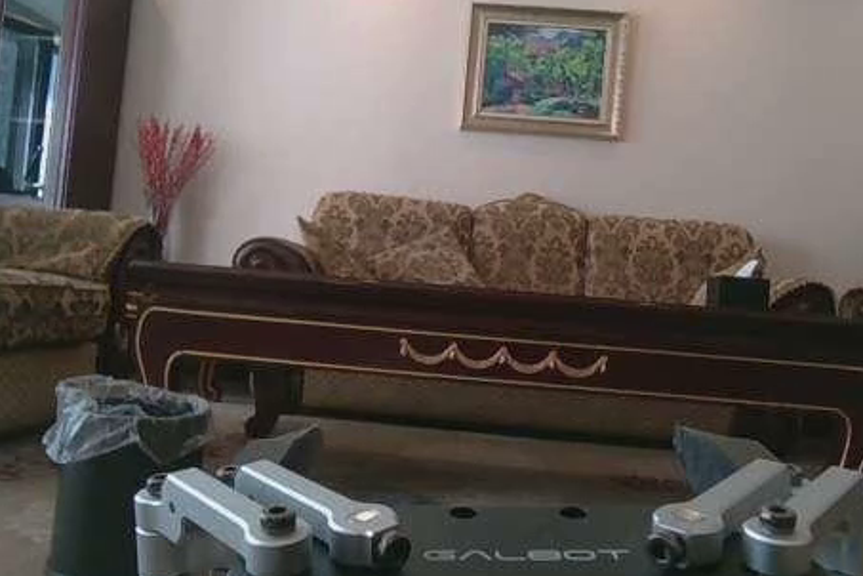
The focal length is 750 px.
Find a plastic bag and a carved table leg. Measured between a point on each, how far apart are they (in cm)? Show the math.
Plastic bag: pixel (88, 399), depth ~ 114.2 cm
Carved table leg: pixel (275, 384), depth ~ 237.5 cm
Gap in the image plane ~ 16.5 cm
Depth gap = 237.5 - 114.2 = 123.3 cm
Total distance = sqrt(gap in the image plane**2 + depth gap**2) = sqrt(16.5**2 + 123.3**2) = 124.4 cm
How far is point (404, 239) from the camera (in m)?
3.434
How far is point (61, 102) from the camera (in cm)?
348.7
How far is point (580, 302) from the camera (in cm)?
158.9
